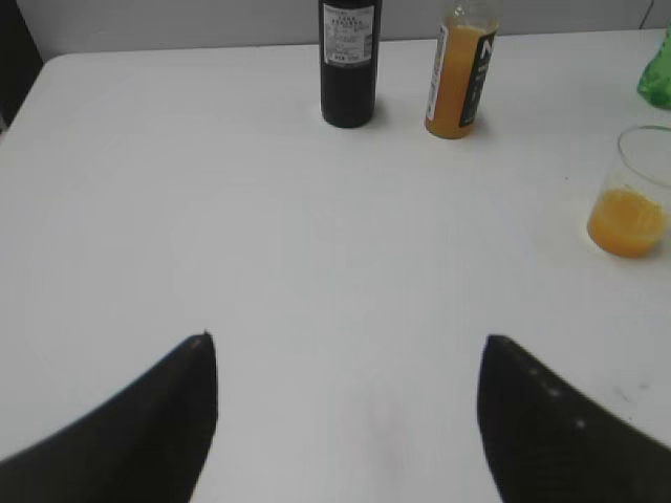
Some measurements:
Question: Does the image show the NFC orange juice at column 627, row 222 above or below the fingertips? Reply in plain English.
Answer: The NFC orange juice at column 627, row 222 appears above the fingertips in the image.

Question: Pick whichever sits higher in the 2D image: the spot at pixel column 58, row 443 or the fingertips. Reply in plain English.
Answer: In the 2D image, the fingertips appear higher than the spot at pixel column 58, row 443.

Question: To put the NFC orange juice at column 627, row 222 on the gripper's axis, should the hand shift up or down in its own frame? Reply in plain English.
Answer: Go down.

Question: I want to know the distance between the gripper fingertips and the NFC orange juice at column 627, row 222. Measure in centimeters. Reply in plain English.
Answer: 36.9 centimeters away.

